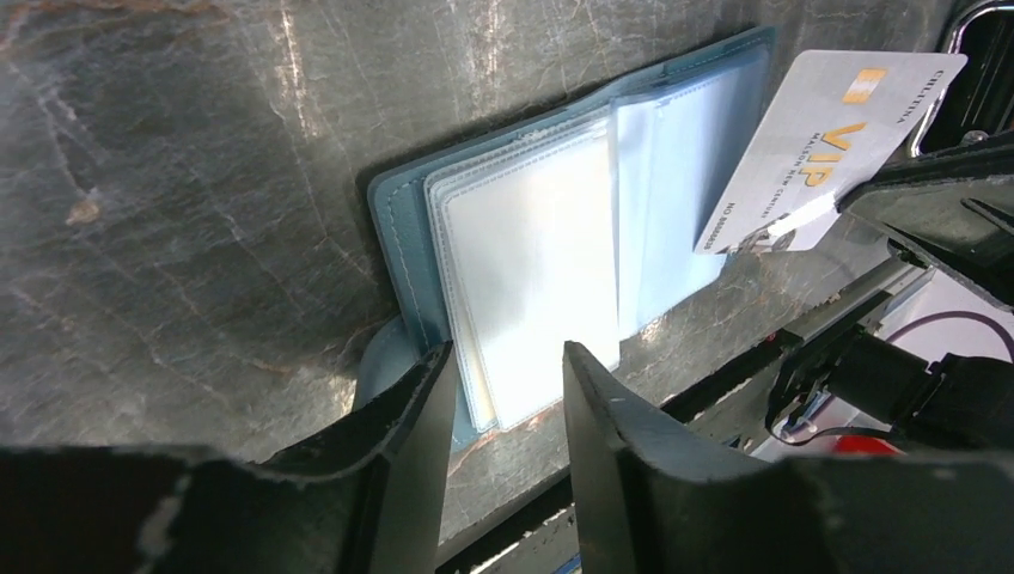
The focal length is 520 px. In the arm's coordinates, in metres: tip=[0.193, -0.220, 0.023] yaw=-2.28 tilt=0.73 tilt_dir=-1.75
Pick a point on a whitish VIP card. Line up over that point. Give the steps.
Whitish VIP card: pixel (854, 98)
Going straight down, the gripper lands at: (493, 340)
Error right in the picture ≈ 0.106 m
Error up in the picture ≈ 0.063 m
Picture right, in the arm's axes = (cos(yaw), sin(yaw)) = (cos(-2.28), sin(-2.28)) = (-0.651, -0.759)
Picture up, in the arm's axes = (-sin(yaw), cos(yaw)) = (0.759, -0.651)
Move = error right · picture right + error up · picture up = 0.106 · (-0.651, -0.759) + 0.063 · (0.759, -0.651) = (-0.021, -0.121) m
Target = tip + move = (0.193, -0.220) + (-0.021, -0.121) = (0.172, -0.341) m
Length of the move = √((-0.021)² + (-0.121)²) = 0.123 m
Already lined up (within 0.02 m)? 0.123 ≥ 0.02, so no
